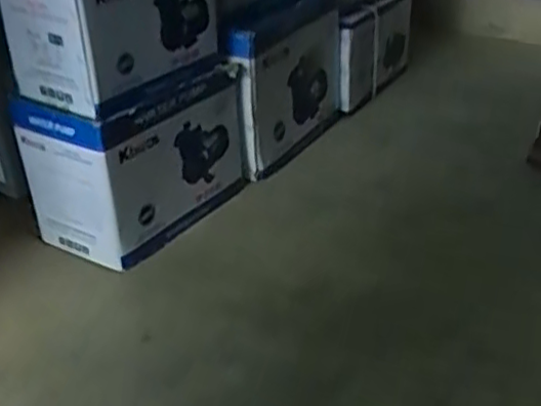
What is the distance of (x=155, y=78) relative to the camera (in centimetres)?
115.6

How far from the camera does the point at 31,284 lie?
1.15m

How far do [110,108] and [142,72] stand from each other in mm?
95

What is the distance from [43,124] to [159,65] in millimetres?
205

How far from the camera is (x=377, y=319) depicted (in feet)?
3.34

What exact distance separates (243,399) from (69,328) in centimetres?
32.8

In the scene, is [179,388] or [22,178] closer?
[179,388]

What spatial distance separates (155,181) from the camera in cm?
118.2

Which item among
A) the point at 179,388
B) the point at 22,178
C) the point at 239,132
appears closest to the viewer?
the point at 179,388

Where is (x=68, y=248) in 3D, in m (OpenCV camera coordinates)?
(-0.343, 0.077, 1.208)

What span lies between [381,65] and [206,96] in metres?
0.81

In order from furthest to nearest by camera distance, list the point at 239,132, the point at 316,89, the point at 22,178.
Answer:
the point at 316,89 > the point at 239,132 > the point at 22,178

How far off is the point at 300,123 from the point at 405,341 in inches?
26.54

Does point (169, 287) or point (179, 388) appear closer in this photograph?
point (179, 388)

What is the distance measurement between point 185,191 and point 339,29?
65.7 cm

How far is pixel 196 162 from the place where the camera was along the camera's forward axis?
1.26m

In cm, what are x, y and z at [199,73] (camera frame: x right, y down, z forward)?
(-12.2, -22.3, 121.7)

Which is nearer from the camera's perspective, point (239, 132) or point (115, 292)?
point (115, 292)

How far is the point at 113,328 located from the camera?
105.7cm

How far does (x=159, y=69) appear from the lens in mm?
1153

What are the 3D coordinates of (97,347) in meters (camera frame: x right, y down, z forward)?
(-0.250, 0.208, 1.030)

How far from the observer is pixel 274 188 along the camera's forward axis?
140.0 centimetres

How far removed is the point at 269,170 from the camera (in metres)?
1.41
